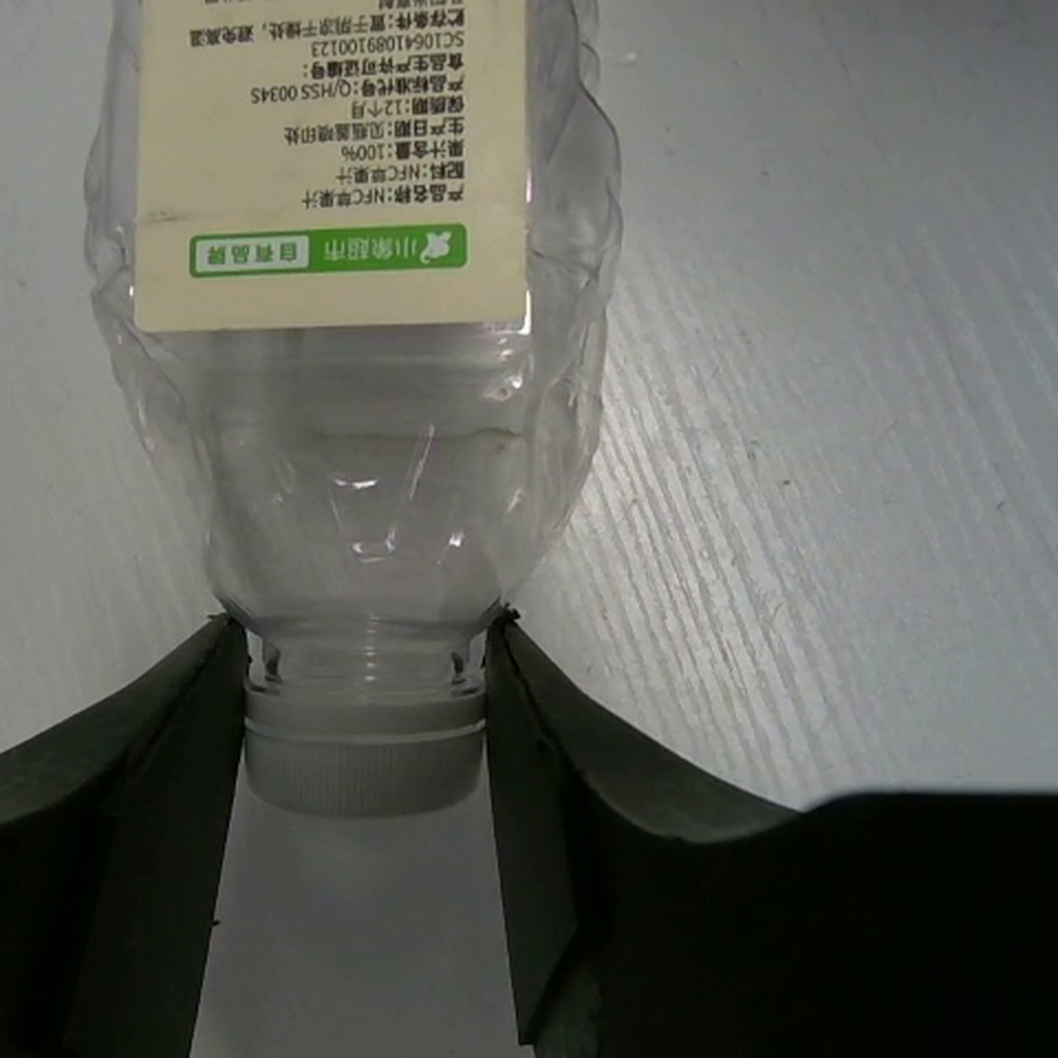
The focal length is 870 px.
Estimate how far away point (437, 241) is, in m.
0.111
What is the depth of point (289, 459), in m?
0.133
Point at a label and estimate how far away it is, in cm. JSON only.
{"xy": [331, 144], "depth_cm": 11.1}
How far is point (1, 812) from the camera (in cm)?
6.8
